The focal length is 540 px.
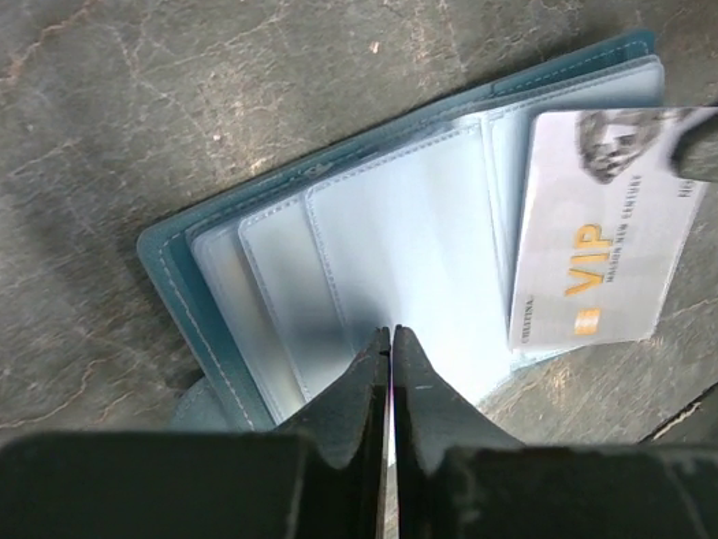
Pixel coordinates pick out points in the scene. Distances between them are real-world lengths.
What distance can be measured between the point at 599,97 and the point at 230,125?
98 millimetres

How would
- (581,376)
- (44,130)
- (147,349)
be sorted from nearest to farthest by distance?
(44,130) < (147,349) < (581,376)

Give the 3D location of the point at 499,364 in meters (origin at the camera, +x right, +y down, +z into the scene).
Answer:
(0.048, 0.033, 0.181)

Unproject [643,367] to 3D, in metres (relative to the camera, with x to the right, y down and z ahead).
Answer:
(0.138, 0.048, 0.250)

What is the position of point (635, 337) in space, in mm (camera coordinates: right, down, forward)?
(98, 24, 184)

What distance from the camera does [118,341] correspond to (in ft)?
0.42

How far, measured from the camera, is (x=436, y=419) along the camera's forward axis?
0.276ft

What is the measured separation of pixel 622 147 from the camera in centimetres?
14.2

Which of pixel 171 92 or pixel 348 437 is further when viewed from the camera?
pixel 171 92

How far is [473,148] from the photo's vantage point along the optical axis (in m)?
0.14

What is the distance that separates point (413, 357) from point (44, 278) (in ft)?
0.26

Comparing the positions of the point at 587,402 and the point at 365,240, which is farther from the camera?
the point at 587,402

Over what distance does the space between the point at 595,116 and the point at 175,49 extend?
0.339 ft

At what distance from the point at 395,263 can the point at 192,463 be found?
0.372 feet

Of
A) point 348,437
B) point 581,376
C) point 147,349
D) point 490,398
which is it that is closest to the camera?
point 348,437

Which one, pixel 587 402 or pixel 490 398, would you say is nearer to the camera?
pixel 490 398

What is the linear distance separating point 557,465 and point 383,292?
114 mm

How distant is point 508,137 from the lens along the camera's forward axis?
144 millimetres

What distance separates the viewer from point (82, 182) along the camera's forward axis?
113 mm

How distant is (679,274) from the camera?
0.24 meters

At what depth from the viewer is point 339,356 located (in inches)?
5.74

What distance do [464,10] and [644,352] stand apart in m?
0.19

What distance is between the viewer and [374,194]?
134 mm
